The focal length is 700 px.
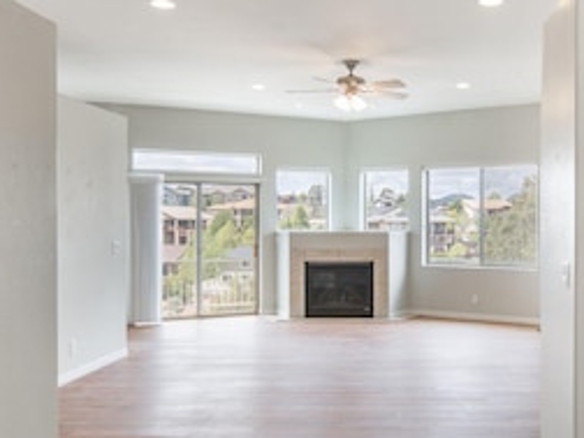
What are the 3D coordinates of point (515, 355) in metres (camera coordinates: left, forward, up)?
(-2.41, 7.21, -1.47)

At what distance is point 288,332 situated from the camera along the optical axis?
9.40 m

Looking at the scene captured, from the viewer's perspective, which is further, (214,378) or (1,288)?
(214,378)

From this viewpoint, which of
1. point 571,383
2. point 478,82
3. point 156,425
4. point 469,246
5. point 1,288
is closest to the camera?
point 571,383

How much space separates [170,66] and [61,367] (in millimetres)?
3262

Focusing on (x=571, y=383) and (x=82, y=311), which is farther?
(x=82, y=311)

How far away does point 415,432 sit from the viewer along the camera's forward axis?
15.5 ft

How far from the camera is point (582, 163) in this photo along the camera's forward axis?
309 centimetres

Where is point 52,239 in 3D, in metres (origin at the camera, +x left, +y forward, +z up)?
(1.37, 4.49, -0.13)

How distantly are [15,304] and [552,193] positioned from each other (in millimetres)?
2969

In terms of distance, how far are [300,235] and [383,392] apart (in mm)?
5063

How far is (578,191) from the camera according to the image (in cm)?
310

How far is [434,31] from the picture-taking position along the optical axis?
607cm

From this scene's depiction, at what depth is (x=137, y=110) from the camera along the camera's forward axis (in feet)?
34.4

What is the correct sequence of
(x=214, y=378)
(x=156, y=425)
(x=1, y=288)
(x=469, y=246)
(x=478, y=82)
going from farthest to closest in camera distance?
(x=469, y=246) → (x=478, y=82) → (x=214, y=378) → (x=156, y=425) → (x=1, y=288)

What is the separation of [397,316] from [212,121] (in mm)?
3999

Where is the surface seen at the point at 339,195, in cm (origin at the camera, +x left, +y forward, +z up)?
(-83, 1145, 37)

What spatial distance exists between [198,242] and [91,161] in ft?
12.3

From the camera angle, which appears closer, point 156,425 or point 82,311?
point 156,425

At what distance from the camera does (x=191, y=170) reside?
10762 millimetres

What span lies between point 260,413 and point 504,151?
5864 millimetres

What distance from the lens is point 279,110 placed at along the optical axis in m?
10.6

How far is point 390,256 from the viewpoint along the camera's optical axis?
34.3 ft
